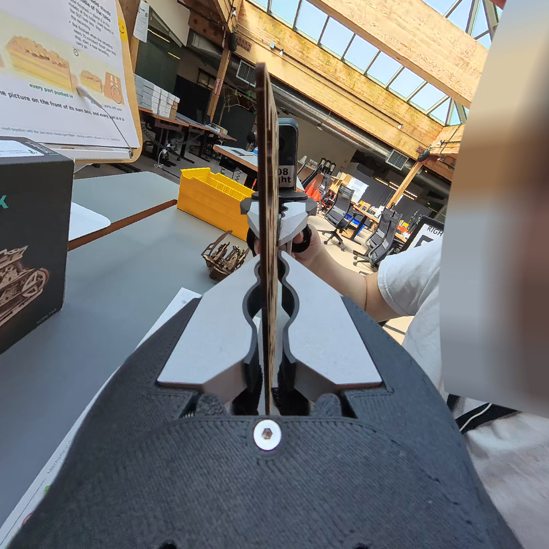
(1) Work out which of the spot at (471, 38) and the spot at (105, 2) is closer to the camera.
Solution: the spot at (105, 2)
(2) Given the spot at (2, 283) and the spot at (362, 3), return the one closer to the camera.
Solution: the spot at (2, 283)
(3) Are the camera and the spot at (63, 254) separated by more than 50cm? (yes/no)
Solution: no
(4) When you look at this picture and think about how far things are from the camera, which would you say is nearer, the spot at (85, 137) or the spot at (8, 140)?
Solution: the spot at (8, 140)
(5) How far is the spot at (362, 3) from the spot at (85, 137)?
Solution: 477.7cm
